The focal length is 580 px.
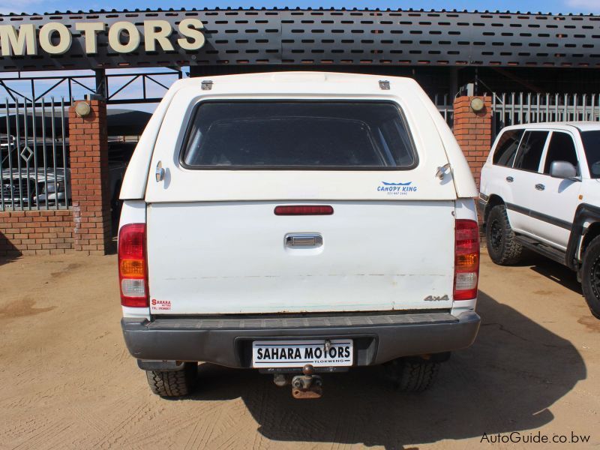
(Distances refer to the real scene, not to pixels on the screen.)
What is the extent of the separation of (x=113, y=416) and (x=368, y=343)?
68.5 inches

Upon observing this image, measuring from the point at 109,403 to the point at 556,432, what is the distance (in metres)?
2.77

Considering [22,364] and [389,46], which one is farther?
[389,46]

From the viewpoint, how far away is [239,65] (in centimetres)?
1059

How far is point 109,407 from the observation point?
146 inches

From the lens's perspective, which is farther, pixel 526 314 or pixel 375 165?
pixel 526 314

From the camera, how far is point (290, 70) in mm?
12438

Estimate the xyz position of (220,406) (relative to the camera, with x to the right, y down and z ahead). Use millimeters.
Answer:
(-510, 1162, 3678)

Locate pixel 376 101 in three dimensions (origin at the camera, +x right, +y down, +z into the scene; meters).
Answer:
(0.45, -0.72, 3.37)

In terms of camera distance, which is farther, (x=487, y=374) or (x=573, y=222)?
(x=573, y=222)

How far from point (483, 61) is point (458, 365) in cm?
761

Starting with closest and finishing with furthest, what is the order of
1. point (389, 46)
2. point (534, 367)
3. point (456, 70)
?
1. point (534, 367)
2. point (389, 46)
3. point (456, 70)

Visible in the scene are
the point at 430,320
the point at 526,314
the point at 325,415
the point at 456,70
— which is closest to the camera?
the point at 430,320

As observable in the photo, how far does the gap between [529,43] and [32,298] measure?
9.15 meters

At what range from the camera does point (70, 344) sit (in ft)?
16.1

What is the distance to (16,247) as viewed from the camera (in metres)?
8.50

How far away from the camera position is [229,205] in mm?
2938

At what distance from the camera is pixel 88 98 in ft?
26.8

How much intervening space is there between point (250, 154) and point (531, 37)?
8.99 meters

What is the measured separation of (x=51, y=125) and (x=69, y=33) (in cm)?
208

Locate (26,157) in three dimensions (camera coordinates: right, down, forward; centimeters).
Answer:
(-415, -103, 873)

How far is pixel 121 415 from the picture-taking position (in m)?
3.61

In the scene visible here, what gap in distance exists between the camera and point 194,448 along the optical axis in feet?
10.5
